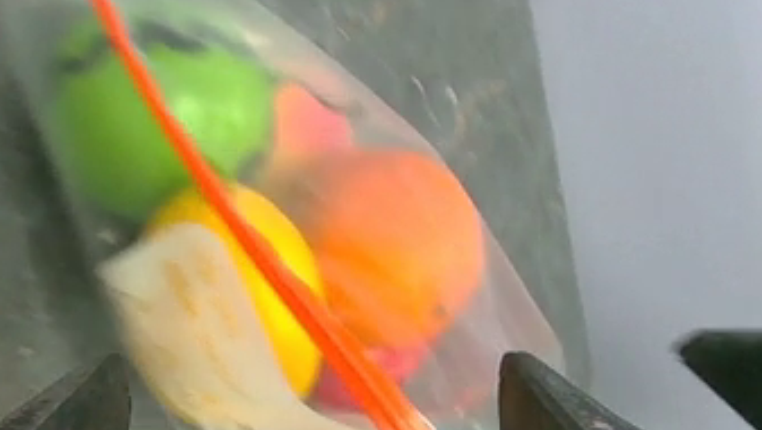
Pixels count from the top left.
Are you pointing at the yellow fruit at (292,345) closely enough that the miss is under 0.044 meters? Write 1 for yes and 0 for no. 0
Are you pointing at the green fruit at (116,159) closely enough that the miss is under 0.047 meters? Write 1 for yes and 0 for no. 0
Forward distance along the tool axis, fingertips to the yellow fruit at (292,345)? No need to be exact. 8 centimeters
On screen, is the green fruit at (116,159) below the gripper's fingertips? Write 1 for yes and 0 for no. 0
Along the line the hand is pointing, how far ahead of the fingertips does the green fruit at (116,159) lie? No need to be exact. 14 centimeters
